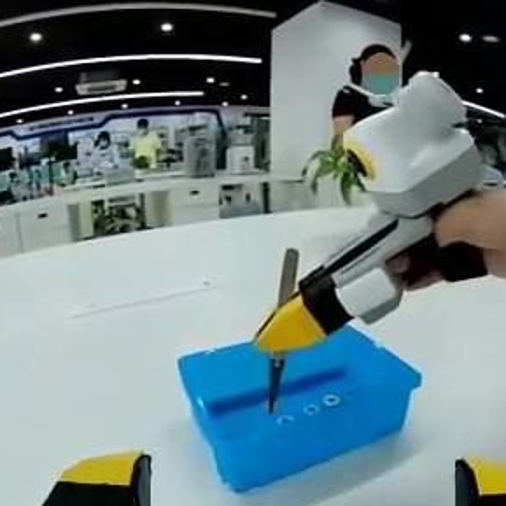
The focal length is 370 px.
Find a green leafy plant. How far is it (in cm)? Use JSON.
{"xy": [331, 163], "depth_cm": 78.8}
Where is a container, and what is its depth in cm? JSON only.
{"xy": [347, 387], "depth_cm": 34.5}
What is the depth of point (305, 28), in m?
2.72
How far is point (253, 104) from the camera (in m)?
4.83
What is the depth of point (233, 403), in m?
0.32
